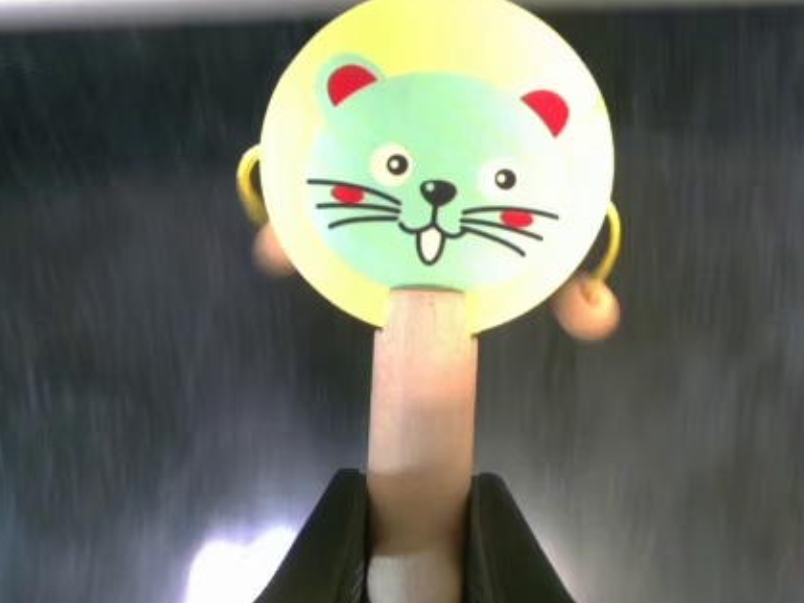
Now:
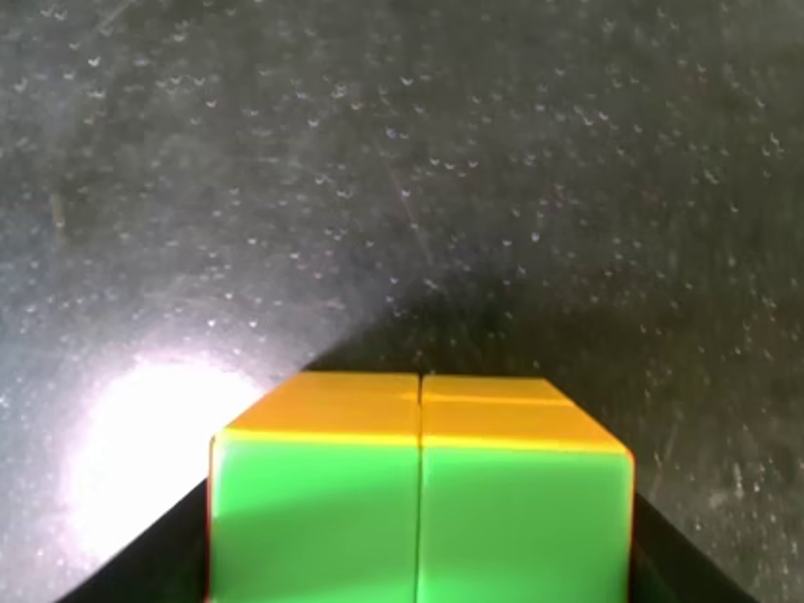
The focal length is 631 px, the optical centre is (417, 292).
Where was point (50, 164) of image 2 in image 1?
[720, 473]
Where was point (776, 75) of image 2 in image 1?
out of view
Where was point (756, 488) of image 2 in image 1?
out of view
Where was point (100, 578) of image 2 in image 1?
on the gripper
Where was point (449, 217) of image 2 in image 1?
out of view
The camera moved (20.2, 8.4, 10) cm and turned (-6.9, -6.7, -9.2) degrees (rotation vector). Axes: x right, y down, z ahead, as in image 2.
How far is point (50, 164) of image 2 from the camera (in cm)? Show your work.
In image 1: (720, 473)
Lens distortion: small
Without the rotation = (720, 473) rotated by (6.9, 6.7, 9.2) degrees = (776, 455)
Parallax in x = 776 - 50 = 726 px
Pixels from centre = 776 - 417 = 359 px
Depth = (focal length × move right - pixels from centre × move ahead) / parallax = (631 × 20.2 - 359 × 10) / 726 = (12746.2 - 3590) / 726 = 9156.2 / 726 = 12.6 cm
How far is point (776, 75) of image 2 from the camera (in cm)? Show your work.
In image 1: out of view, so can't triangulate
Estimated depth ≈ 12.1 cm
